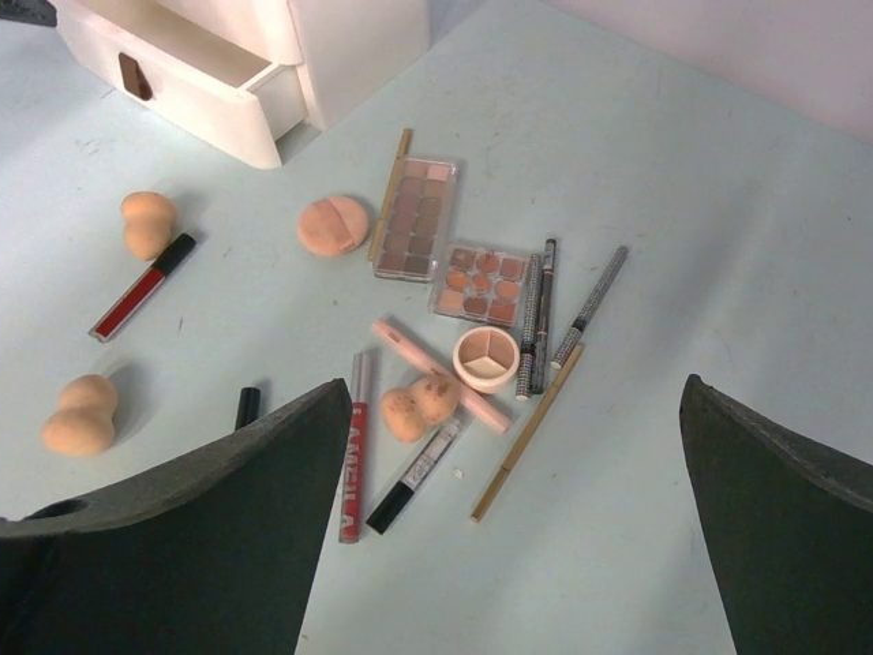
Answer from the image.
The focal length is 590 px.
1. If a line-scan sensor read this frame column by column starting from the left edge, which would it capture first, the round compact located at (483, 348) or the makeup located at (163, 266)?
the makeup
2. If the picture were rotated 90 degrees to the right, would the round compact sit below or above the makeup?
below
